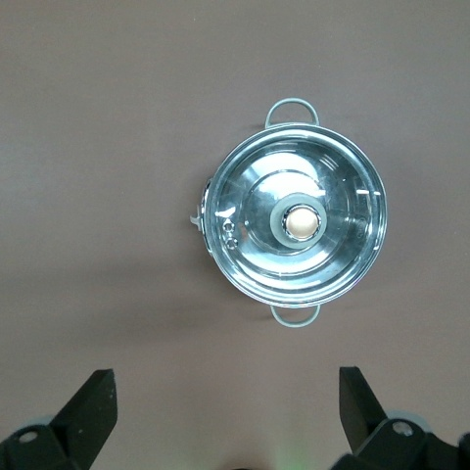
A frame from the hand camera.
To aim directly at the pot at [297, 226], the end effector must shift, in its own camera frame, up.
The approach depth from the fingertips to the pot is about 11.3 inches.
